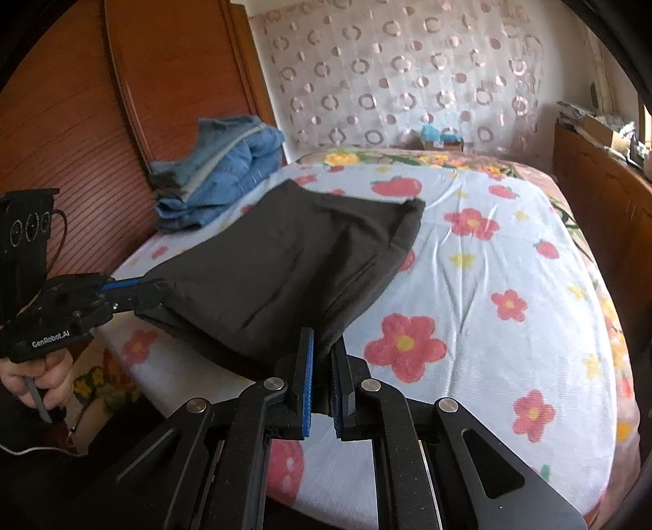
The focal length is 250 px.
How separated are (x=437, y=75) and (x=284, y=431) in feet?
6.963

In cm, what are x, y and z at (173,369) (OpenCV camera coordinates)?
(-12.5, 8.5, 17.7)

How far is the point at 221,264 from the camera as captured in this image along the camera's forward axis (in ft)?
0.693

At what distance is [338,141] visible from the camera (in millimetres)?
2011

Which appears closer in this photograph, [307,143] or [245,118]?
[245,118]

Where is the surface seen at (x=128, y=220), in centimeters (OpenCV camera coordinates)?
(-70.3, -18.5, 71.4)

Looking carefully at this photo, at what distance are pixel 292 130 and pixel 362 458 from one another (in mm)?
2453

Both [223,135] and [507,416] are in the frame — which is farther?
[223,135]

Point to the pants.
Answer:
[293,261]

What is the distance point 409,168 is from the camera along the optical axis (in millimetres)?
392

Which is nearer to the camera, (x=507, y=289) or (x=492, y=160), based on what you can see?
(x=507, y=289)

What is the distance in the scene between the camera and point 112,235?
66.3 cm

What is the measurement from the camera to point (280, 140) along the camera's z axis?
0.502 meters

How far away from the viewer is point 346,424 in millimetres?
65

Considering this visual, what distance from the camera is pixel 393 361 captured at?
0.156 meters

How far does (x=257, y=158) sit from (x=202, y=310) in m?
0.393

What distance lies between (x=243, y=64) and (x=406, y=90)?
1.217 meters

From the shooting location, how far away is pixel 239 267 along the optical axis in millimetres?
212
